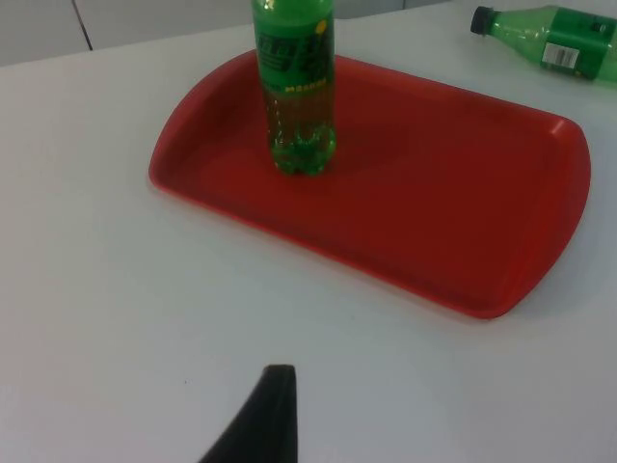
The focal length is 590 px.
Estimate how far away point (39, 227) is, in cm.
52.7
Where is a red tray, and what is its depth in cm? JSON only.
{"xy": [450, 193], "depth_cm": 53.5}
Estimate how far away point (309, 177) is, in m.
0.553
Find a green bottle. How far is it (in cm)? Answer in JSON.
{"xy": [294, 29], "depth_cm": 43.5}
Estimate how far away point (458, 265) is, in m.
0.483
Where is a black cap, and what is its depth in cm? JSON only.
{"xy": [483, 16], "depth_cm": 65.2}
